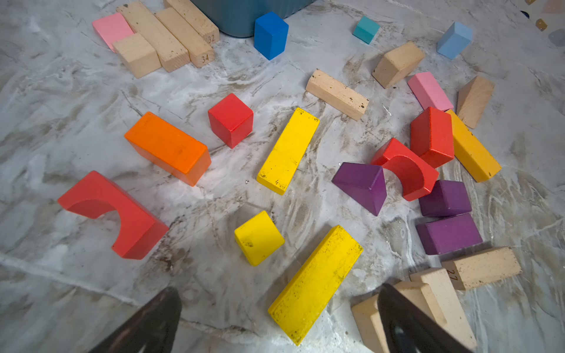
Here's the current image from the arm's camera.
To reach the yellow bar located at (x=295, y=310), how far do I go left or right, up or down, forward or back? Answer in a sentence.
The fingertips need to go 1.2 centimeters right, 5.6 centimeters down and 2.8 centimeters forward.
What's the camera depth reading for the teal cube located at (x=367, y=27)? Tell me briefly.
28.2 centimeters, roughly.
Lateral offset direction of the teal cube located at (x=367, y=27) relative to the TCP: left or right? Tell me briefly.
Looks like right.
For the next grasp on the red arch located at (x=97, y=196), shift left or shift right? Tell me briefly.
Should be left.
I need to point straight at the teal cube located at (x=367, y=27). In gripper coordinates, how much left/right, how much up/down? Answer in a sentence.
The sideways and vertical offset from the gripper's axis to the teal cube located at (x=367, y=27) is 12.7 centimeters right and 14.5 centimeters up.
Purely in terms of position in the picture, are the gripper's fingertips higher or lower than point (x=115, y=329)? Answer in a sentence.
The gripper's fingertips are higher in the picture.
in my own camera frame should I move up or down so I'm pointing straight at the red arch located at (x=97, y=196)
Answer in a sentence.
I'd say up.
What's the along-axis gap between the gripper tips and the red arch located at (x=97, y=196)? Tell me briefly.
About 5.3 centimeters.
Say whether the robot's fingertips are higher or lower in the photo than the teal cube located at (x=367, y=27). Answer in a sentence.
In the photo, the robot's fingertips appear lower than the teal cube located at (x=367, y=27).
